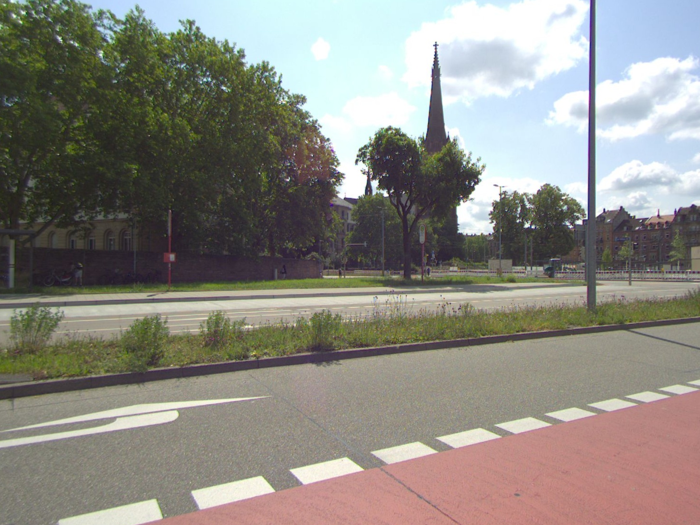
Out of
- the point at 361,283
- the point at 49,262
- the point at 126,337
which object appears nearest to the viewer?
the point at 126,337

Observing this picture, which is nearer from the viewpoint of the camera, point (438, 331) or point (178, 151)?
point (438, 331)

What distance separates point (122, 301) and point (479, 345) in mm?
13752

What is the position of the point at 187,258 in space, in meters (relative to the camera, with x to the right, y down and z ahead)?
(-13.14, -0.30, 37.44)

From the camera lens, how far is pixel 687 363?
7146 mm

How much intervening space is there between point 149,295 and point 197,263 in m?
20.9

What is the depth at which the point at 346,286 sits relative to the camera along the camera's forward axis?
24.4 m

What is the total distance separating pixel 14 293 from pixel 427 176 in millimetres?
25215

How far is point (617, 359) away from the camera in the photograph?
7.28 m

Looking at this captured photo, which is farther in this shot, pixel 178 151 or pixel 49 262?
pixel 178 151

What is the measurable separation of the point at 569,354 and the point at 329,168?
39613mm

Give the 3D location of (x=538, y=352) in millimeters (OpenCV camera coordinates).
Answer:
(3014, 1388, 7714)

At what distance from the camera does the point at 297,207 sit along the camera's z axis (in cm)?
4247

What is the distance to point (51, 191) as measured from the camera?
2572cm

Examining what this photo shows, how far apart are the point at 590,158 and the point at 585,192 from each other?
83cm

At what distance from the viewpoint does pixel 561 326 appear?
9.96m

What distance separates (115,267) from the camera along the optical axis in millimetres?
31600

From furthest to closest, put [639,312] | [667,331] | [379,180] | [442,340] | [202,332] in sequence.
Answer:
[379,180] > [639,312] > [667,331] > [442,340] > [202,332]

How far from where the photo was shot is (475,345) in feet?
26.4

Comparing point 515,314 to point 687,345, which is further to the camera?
point 515,314

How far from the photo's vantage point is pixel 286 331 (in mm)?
7785

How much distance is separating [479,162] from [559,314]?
24.4m

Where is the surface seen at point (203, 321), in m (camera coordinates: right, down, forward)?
(-2.24, 0.87, 7.09)
